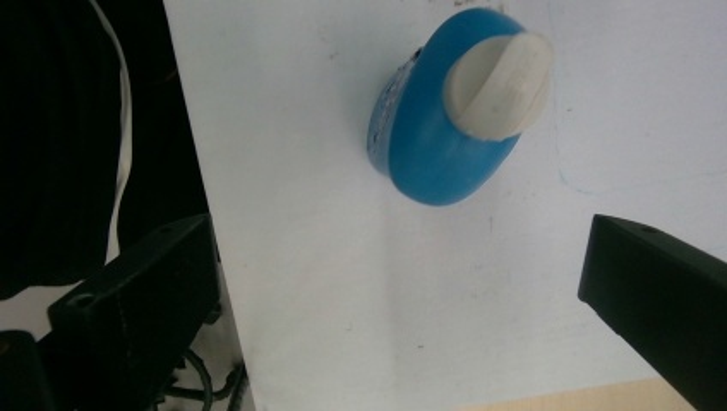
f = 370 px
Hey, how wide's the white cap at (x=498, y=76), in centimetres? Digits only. 3.1
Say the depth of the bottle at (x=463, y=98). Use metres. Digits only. 0.119
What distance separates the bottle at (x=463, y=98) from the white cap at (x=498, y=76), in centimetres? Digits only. 1.2
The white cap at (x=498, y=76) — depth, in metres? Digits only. 0.113
